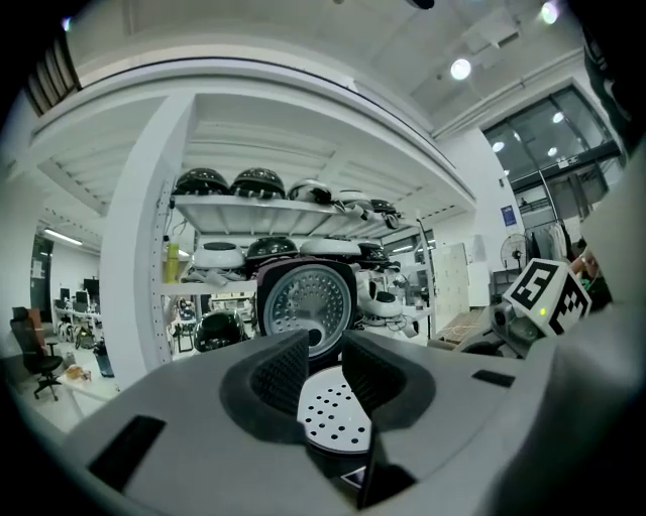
> Which would the camera see as farther away: point (202, 350) or point (201, 138)?
Point (201, 138).
> Camera-wise, point (441, 310) or point (381, 324), which is closer?
Point (381, 324).
> Locate any lid with one point.
(305, 302)
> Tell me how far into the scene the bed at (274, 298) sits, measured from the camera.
I can't spot any bed.
